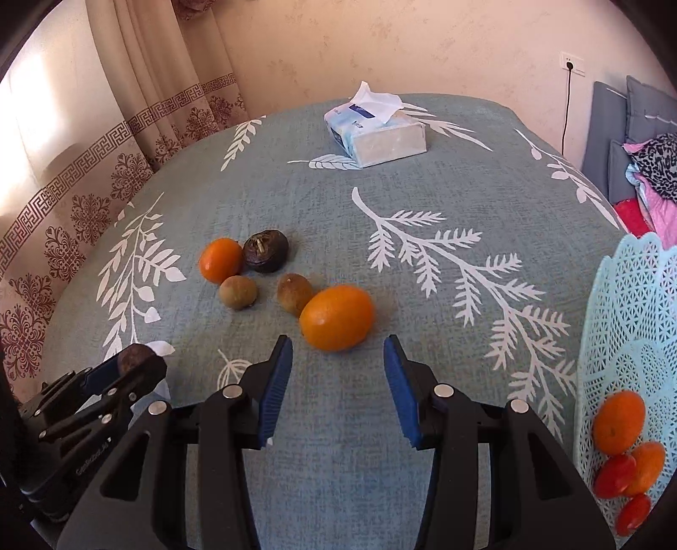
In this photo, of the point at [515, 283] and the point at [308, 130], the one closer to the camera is the point at [515, 283].
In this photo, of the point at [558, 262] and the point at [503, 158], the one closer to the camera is the point at [558, 262].
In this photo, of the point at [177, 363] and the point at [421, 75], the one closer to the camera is the point at [177, 363].
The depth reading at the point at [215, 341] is 178 millimetres.
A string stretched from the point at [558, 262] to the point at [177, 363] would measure 316 millimetres.
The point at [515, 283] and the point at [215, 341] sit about 225 millimetres from each other.
